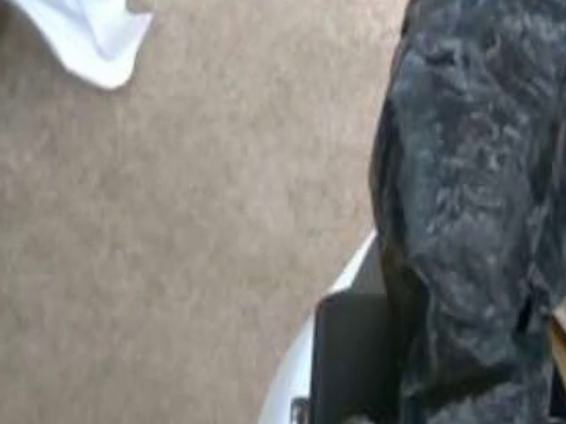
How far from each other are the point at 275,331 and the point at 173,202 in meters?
0.118

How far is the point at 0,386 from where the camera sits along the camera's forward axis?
468mm

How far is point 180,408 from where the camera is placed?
48.5 centimetres

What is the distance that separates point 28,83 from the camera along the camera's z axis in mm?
589

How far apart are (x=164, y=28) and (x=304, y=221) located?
0.646 ft

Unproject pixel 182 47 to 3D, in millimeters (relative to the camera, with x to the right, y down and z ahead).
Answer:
(-91, -113, 643)

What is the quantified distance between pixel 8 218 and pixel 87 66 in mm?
114

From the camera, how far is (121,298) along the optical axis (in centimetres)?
51.6

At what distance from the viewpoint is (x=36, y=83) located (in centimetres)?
59.1

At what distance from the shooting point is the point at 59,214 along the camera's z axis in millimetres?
538

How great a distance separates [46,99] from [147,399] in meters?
0.221

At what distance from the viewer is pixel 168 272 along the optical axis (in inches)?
21.00

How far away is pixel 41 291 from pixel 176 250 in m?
0.101

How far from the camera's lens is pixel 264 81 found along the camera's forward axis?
643mm

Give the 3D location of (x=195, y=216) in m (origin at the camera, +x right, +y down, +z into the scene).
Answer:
(-0.070, 0.003, 0.563)

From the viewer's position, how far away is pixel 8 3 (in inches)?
24.51

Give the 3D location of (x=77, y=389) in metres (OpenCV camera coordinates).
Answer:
(-0.142, 0.093, 0.477)
